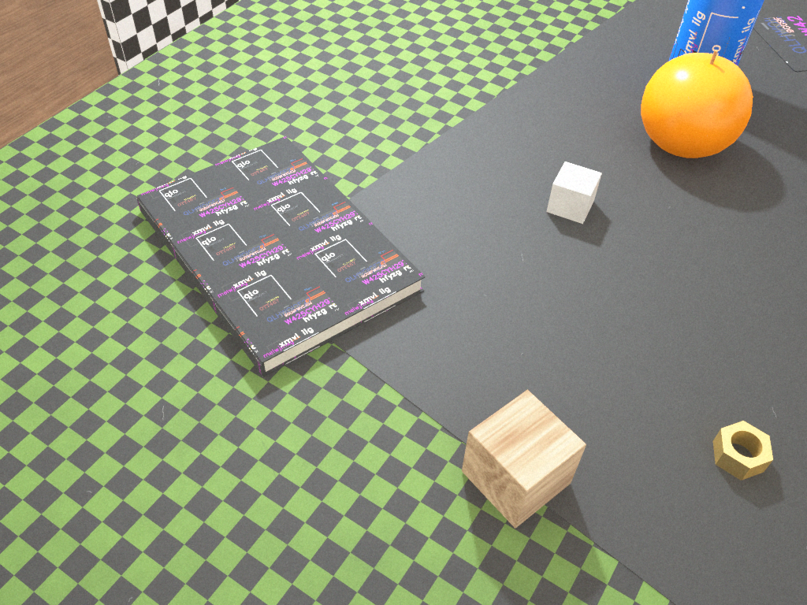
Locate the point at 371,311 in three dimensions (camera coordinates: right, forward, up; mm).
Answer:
(-20, 482, -6)

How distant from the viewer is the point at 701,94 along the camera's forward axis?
54.4cm

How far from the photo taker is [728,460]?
41.6 centimetres

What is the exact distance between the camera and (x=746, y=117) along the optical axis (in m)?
0.56

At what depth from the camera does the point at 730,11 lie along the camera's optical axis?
58.1 cm

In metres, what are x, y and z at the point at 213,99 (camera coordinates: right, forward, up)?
(-0.153, 0.629, 0.163)

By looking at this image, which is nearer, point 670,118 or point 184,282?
point 184,282

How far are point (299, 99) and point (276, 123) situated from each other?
0.116 ft

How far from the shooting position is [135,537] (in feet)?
1.28

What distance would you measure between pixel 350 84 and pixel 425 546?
0.40 meters

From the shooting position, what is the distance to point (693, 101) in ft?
1.79

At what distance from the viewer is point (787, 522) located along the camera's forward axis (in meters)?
0.40

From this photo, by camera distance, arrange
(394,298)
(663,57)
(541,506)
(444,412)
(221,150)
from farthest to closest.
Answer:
(663,57)
(221,150)
(394,298)
(444,412)
(541,506)

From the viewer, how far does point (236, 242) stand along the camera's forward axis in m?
0.51

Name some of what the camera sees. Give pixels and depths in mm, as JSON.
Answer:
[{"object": "cube", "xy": [522, 457], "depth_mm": 378}, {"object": "nut", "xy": [750, 443], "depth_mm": 428}]

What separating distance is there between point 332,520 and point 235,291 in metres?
0.16

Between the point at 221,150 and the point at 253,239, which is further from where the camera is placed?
the point at 221,150

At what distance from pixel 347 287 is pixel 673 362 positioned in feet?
0.66
